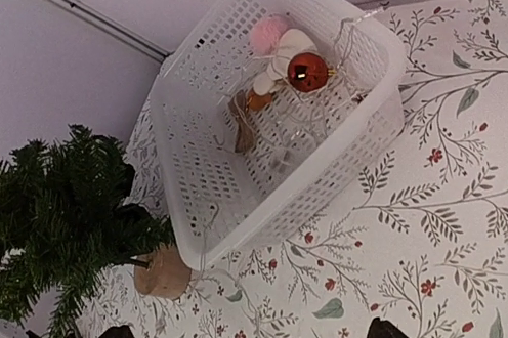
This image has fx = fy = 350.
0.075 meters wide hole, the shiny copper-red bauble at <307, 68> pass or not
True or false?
True
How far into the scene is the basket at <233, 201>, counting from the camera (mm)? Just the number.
410
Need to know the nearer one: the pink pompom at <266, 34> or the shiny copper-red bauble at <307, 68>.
shiny copper-red bauble
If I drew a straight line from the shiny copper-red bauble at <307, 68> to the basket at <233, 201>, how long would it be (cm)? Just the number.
17.6
